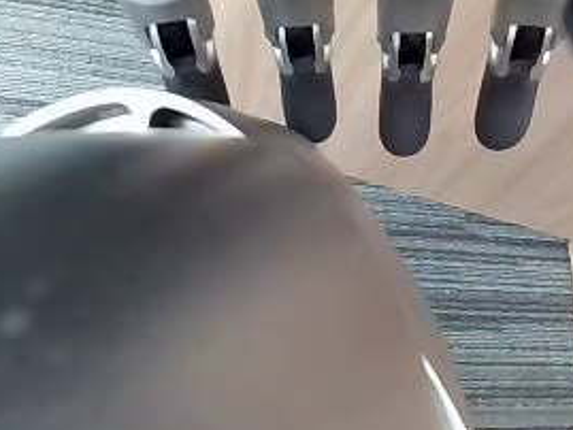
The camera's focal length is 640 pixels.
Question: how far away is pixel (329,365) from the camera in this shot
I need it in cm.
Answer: 7.3 cm.

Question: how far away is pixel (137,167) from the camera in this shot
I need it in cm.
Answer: 7.9 cm.

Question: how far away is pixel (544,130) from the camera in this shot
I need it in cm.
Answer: 44.9 cm.

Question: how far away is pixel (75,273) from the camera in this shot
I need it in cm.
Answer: 6.4 cm.

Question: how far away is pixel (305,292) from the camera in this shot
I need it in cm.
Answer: 7.8 cm.

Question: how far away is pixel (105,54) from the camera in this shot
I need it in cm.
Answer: 66.2 cm.

